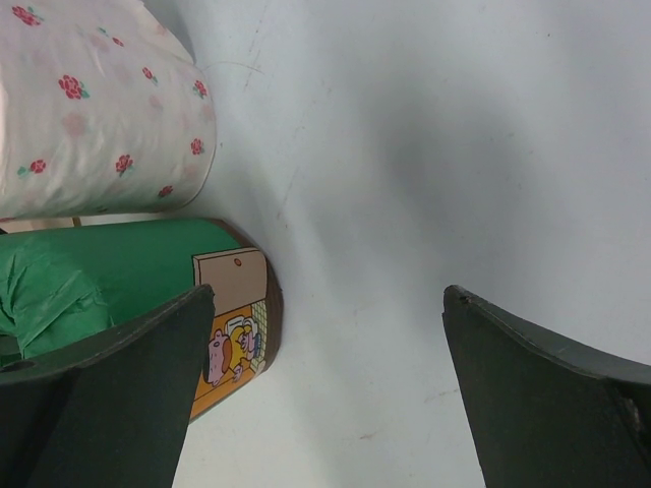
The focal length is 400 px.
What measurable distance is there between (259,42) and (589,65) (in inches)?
6.29

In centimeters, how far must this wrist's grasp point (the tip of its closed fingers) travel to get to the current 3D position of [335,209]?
7.2

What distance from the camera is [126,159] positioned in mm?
188

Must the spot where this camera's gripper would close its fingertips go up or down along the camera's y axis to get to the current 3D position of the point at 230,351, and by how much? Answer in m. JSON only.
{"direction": "down", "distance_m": 0.034}

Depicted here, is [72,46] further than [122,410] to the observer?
Yes

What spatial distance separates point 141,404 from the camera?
9.2cm

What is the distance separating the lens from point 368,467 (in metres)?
0.22

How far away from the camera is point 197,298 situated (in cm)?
12.9

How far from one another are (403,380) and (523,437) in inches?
4.82

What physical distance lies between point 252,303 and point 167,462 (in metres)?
0.10

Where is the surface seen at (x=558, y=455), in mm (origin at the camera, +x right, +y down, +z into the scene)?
(43, 39, 74)

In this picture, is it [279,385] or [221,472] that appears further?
[221,472]

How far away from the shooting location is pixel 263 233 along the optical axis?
234 millimetres

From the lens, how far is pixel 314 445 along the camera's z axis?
0.24m

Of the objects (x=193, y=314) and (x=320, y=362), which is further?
(x=320, y=362)

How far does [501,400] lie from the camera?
9.8cm

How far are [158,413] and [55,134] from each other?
122mm

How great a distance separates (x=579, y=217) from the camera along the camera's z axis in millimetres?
163

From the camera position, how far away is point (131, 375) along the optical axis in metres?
0.09

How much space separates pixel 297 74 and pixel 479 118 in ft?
0.32

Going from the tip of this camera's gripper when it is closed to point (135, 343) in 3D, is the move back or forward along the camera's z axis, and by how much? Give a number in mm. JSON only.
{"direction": "back", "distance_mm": 60}

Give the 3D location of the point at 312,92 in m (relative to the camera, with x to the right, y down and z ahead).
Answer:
(-0.009, -0.081, 0.208)

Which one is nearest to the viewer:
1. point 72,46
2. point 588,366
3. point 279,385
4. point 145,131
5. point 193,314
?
point 588,366

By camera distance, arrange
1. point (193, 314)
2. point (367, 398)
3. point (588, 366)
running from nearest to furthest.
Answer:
point (588, 366), point (193, 314), point (367, 398)

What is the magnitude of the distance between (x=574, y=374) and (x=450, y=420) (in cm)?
14.5

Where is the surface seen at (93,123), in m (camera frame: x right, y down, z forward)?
(-0.101, -0.053, 0.168)

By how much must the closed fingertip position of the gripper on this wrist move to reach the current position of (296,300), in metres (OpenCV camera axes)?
(-0.018, 0.014, 0.080)
